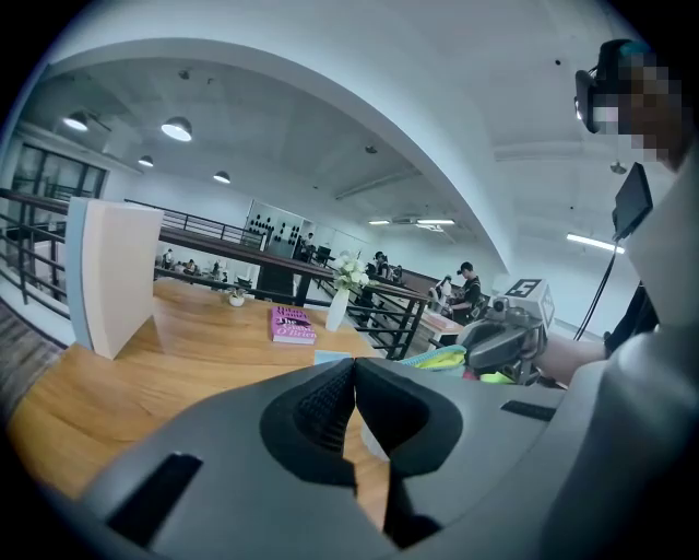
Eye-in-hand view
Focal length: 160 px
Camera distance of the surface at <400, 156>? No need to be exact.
107 in
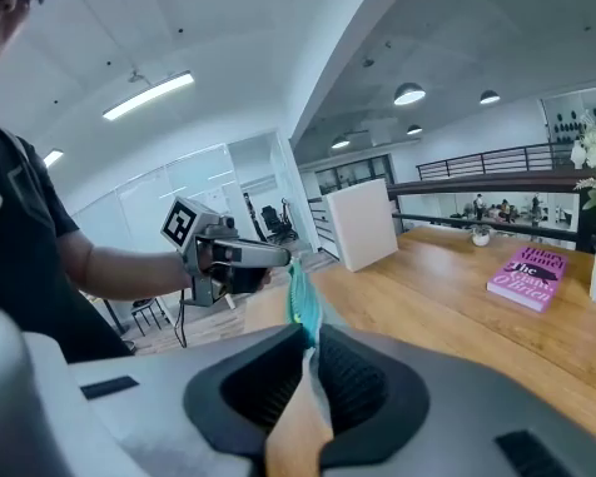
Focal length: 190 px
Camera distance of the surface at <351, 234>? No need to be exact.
27 in
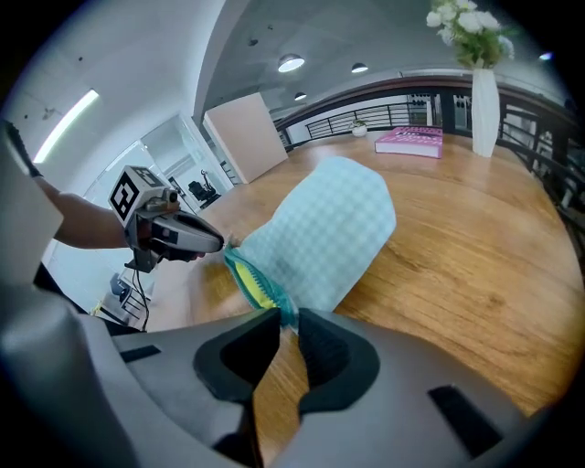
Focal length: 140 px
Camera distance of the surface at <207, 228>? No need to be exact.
8 in
